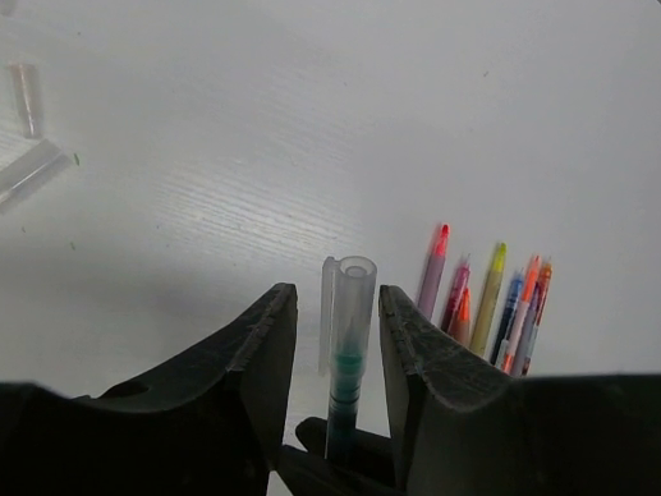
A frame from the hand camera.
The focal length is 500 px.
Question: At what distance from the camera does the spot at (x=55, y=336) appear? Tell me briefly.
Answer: From where the picture was taken, the spot at (x=55, y=336) is about 256 mm away.

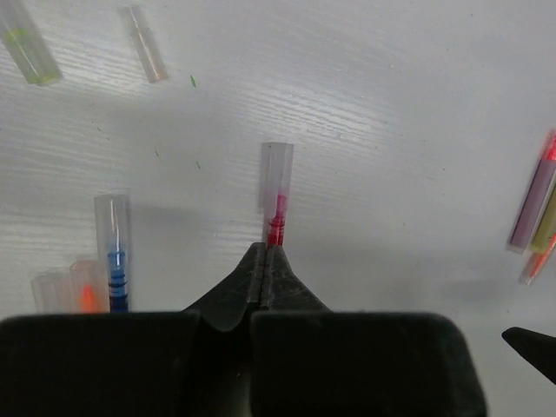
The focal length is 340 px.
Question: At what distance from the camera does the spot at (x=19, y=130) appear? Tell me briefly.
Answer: From where the picture was taken, the spot at (x=19, y=130) is about 157 mm away.

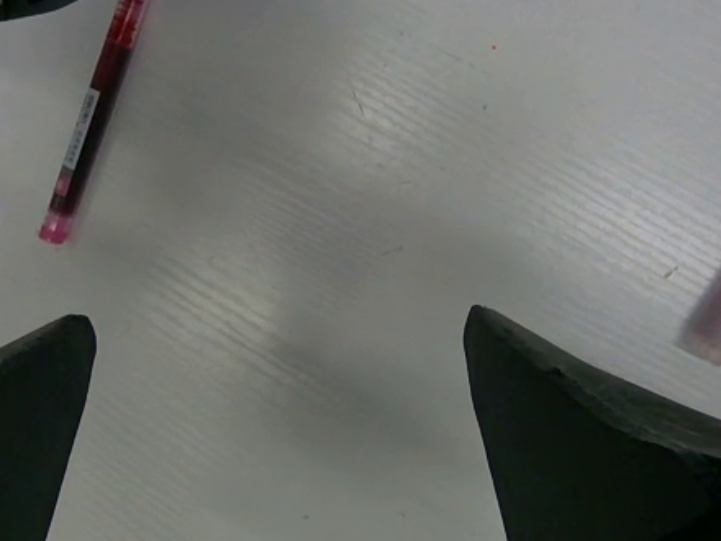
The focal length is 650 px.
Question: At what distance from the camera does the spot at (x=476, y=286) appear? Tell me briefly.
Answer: From where the picture was taken, the spot at (x=476, y=286) is about 217 mm away.

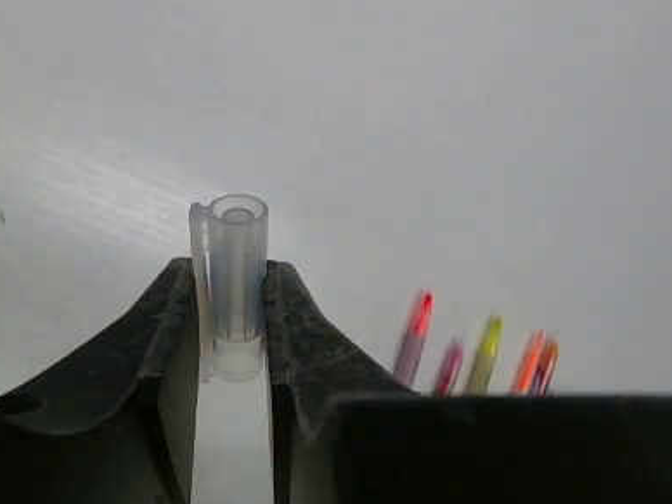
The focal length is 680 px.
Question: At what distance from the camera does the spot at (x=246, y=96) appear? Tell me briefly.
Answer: From where the picture was taken, the spot at (x=246, y=96) is about 330 mm away.

